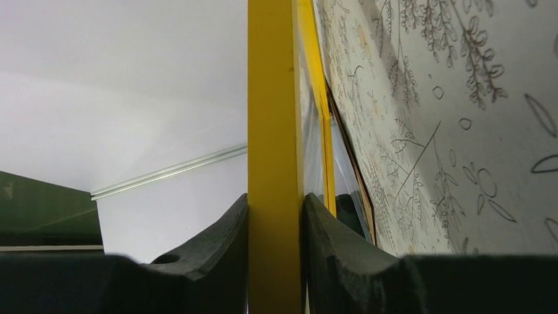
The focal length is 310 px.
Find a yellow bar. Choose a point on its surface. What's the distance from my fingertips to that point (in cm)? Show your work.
Where the fingertips would meet: pixel (278, 197), depth ≈ 14.9 cm
Yellow bar: pixel (273, 104), depth ≈ 11.9 cm
Ahead = object depth - fingertip depth = 11.9 - 14.9 = -3.0 cm
Right of the fingertips ≈ -0.2 cm
Down from the fingertips ≈ -3.9 cm
Straight-line distance = √(ahead² + right² + down²) = √((-3.0)² + (-0.2)² + (-3.9)²) = 4.9 cm
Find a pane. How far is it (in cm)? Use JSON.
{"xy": [27, 211], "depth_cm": 187.8}
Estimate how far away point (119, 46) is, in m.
0.54
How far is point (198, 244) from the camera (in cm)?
8.3
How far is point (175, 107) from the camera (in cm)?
78.1
